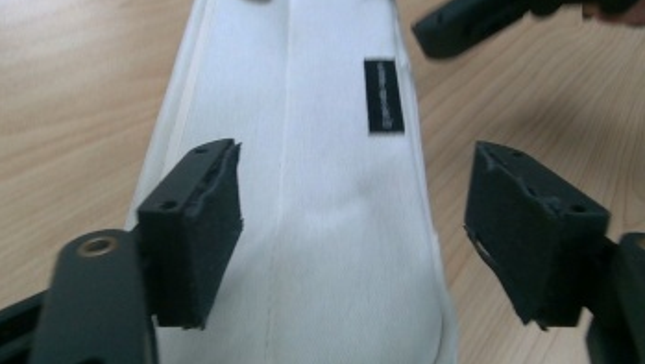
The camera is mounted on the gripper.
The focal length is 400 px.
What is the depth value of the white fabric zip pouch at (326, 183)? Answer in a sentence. The white fabric zip pouch at (326, 183) lies at roughly 13.5 centimetres from the camera.
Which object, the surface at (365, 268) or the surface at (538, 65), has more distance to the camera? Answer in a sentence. Given the surface at (365, 268) and the surface at (538, 65), the farther one from the lens is the surface at (538, 65).
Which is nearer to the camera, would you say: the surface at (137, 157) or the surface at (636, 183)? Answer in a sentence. For the surface at (137, 157) versus the surface at (636, 183), closer to the camera is the surface at (137, 157).
